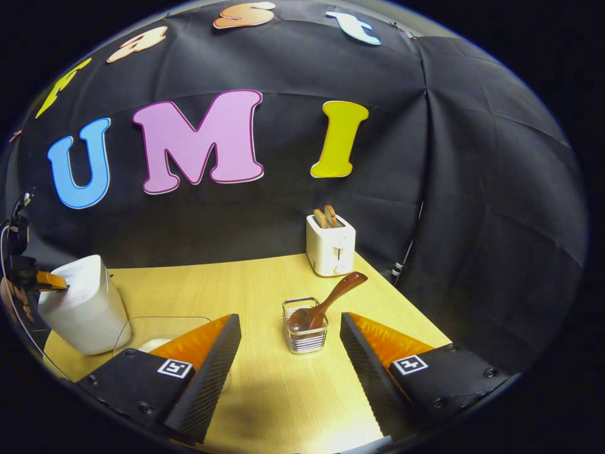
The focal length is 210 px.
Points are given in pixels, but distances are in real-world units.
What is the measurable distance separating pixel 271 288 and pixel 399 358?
534 mm

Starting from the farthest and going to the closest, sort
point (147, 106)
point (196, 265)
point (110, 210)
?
1. point (196, 265)
2. point (110, 210)
3. point (147, 106)

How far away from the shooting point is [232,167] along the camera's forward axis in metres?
0.52

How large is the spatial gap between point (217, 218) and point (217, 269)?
21.4 cm

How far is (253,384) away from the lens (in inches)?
9.95

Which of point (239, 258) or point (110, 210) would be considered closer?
point (110, 210)

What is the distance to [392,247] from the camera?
0.80 m

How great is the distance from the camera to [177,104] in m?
0.35

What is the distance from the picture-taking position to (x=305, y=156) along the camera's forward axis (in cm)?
58.2

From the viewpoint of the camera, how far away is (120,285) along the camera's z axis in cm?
48.0

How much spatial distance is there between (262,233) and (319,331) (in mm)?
446

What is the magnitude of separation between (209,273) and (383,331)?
64.9 centimetres

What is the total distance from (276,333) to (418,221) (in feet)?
2.26

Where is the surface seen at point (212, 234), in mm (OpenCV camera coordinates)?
(-289, 27, 614)

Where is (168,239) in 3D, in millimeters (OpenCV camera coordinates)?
(-439, 45, 562)

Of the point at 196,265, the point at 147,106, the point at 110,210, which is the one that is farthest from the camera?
the point at 196,265

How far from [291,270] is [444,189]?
638 millimetres

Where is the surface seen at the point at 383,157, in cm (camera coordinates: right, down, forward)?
(29.7, -28.1, 65.2)

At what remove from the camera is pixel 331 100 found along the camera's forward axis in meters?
0.50

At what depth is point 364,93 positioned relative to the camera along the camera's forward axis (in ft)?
1.68

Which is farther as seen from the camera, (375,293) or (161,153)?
(375,293)

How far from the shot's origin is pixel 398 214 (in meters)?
0.74

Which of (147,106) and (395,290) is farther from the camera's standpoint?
(395,290)
